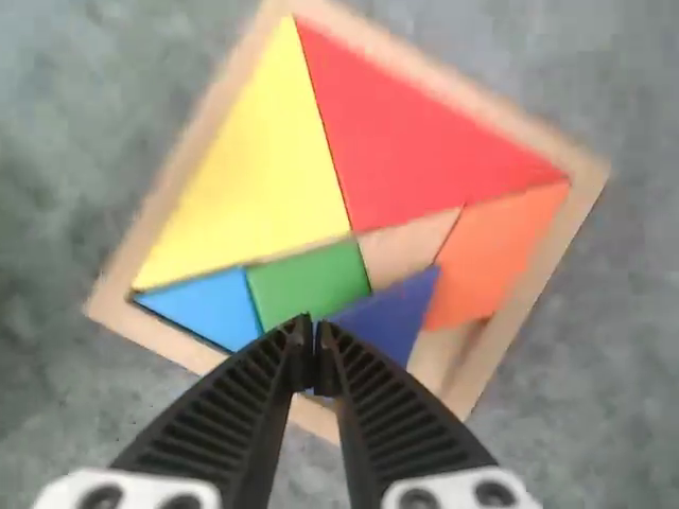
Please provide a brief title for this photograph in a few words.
Gripper Above a Colourful Tangram Puzzle

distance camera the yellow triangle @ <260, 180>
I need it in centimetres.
Estimated at 15 cm.

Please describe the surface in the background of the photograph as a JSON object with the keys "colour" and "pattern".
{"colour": "grey", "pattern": "mottled"}

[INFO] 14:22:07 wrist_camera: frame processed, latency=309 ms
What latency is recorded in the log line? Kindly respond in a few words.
309 ms

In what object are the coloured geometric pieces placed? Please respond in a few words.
A wooden tray

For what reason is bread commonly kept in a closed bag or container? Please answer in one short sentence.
It is kept closed to prevent the bread from drying out.

